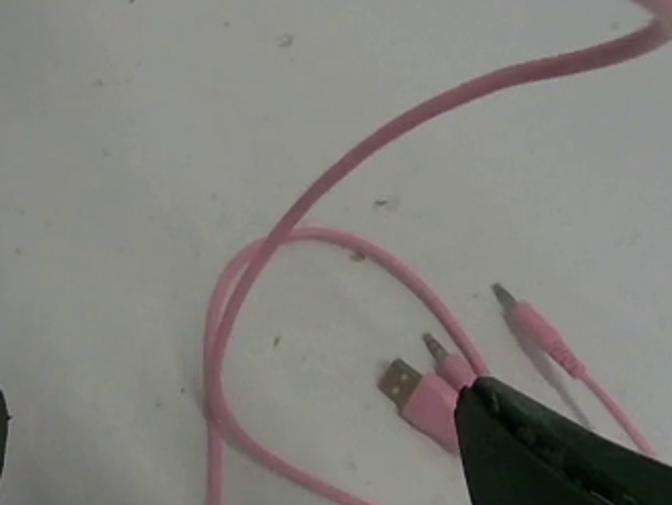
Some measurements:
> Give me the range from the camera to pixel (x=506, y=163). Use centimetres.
I'd estimate 33.9 centimetres.
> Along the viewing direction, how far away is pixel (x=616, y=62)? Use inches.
Roughly 14.7 inches from the viewpoint.
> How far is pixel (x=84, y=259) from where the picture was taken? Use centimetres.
Roughly 28.5 centimetres.
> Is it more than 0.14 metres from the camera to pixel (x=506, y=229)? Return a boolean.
true
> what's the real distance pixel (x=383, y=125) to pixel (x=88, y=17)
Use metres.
About 0.135 metres.
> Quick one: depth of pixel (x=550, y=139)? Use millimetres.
About 349 millimetres.
